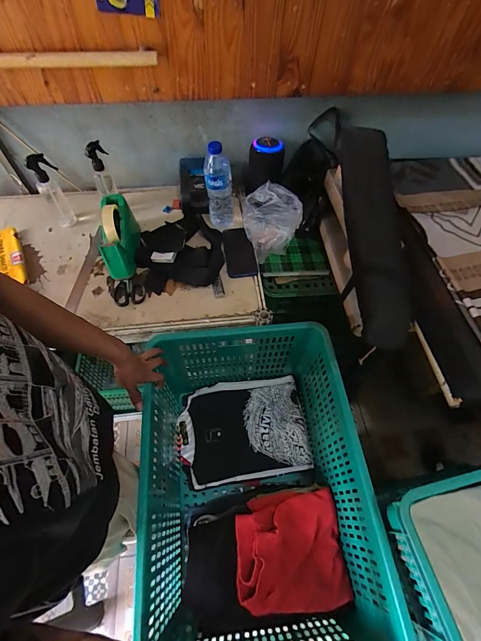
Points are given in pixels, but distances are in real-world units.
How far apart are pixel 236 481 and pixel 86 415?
0.594 metres

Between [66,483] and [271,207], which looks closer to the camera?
[66,483]

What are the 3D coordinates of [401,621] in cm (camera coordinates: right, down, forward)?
(24.4, 45.6, 48.1)

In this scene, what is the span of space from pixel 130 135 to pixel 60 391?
0.823m

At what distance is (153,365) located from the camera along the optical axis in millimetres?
687

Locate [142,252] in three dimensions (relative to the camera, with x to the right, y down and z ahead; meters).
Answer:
(-0.259, -0.179, 0.841)

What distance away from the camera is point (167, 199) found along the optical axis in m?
0.970

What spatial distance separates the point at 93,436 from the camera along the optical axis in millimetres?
393

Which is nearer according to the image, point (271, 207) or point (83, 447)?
point (83, 447)

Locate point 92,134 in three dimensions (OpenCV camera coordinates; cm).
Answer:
(-41.7, -52.2, 89.3)

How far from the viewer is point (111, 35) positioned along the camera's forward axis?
0.676 meters

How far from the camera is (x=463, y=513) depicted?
0.726 m

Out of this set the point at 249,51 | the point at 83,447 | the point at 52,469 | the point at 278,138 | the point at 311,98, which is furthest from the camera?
the point at 278,138

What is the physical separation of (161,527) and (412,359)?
43.98 inches

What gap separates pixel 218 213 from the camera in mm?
861

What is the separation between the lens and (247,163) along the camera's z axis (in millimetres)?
994

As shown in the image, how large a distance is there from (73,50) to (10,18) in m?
0.113

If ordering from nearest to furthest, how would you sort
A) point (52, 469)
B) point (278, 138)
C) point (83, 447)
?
point (52, 469), point (83, 447), point (278, 138)

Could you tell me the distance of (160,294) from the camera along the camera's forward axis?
2.565ft

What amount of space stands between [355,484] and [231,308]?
1.472 feet

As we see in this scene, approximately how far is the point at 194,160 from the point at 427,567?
104.1 centimetres

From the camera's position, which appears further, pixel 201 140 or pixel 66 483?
pixel 201 140

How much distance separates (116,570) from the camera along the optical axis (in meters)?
1.078
